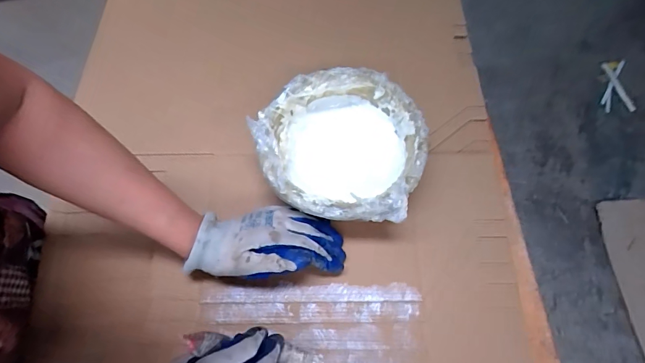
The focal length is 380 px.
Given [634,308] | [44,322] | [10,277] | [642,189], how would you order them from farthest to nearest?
[642,189] → [634,308] → [44,322] → [10,277]

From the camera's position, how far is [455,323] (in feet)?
1.473

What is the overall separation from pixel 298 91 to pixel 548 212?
121.5 centimetres

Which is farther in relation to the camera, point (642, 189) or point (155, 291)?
point (642, 189)

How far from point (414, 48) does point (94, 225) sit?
28.18 inches

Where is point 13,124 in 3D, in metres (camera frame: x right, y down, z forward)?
(-0.249, -0.046, 0.304)

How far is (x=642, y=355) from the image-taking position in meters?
1.182

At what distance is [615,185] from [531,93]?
0.456 meters

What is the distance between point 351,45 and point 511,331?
78.6cm

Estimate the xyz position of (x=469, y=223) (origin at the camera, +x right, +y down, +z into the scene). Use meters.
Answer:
(0.182, 0.053, 0.469)

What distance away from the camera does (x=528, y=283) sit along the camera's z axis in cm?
48.3

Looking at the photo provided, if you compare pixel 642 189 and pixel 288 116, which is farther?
pixel 642 189

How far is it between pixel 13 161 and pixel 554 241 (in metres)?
1.458

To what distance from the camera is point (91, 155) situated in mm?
341

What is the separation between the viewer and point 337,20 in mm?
917

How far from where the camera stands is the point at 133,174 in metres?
0.368

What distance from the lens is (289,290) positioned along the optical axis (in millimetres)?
437

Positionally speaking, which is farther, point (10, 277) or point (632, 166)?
point (632, 166)

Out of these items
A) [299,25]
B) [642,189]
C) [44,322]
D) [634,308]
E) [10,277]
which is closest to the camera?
[10,277]

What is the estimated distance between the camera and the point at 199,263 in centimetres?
40.0

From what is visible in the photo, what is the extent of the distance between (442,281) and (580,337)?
105.4 cm

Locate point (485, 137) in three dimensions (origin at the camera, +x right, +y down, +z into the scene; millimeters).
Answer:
(228, -61, 529)

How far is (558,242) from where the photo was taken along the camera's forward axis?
129.7 cm
